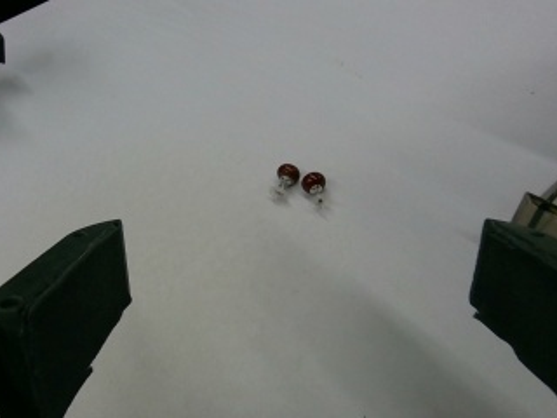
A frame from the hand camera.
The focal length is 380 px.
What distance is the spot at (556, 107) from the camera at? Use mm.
191 millimeters
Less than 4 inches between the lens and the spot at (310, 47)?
no
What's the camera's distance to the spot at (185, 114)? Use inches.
9.5 inches
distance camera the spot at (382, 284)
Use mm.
149 millimeters
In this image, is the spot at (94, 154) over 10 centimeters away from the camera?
yes
